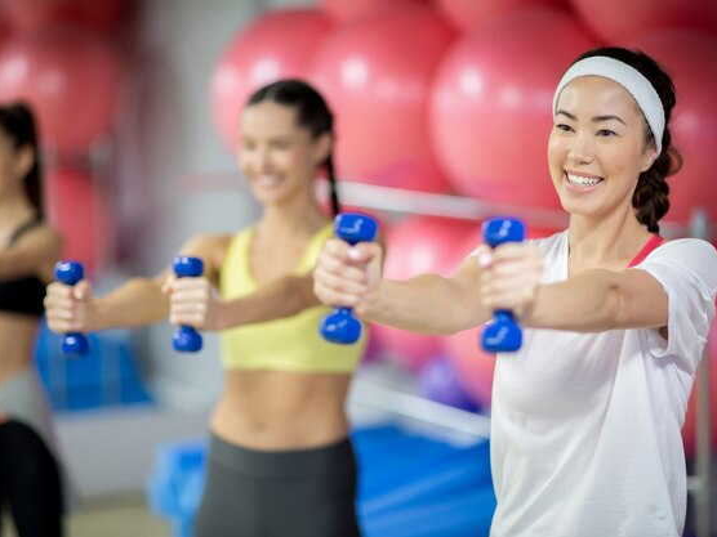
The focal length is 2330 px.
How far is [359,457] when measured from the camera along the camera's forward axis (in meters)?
6.61

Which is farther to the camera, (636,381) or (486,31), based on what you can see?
(486,31)

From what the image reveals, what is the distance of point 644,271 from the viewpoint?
2.67m

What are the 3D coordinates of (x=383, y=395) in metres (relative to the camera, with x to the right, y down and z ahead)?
(0.08, 0.40, 7.23)

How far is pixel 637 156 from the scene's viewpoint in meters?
2.84

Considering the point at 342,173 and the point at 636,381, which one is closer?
the point at 636,381

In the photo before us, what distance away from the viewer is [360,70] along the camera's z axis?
5663 mm

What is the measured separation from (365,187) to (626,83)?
374cm

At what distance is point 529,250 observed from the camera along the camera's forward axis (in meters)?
2.32

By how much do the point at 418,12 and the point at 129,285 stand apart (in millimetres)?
2203

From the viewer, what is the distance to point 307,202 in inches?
169

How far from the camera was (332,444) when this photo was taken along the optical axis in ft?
13.7

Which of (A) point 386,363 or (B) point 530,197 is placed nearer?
(B) point 530,197

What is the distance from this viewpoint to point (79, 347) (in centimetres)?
324

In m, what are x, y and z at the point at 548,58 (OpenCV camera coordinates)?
(0.37, -0.41, 4.52)

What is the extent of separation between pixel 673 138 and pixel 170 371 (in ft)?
23.1

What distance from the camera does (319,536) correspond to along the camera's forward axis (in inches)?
159

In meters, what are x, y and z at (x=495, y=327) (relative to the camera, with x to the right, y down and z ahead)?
(0.14, 0.06, 2.29)

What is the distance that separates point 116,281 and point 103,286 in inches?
3.3

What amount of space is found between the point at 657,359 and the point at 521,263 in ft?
1.86

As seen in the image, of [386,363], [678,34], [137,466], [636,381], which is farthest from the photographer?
[137,466]

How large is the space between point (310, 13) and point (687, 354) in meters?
4.14

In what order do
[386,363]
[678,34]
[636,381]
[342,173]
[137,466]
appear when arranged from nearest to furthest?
[636,381], [678,34], [342,173], [386,363], [137,466]
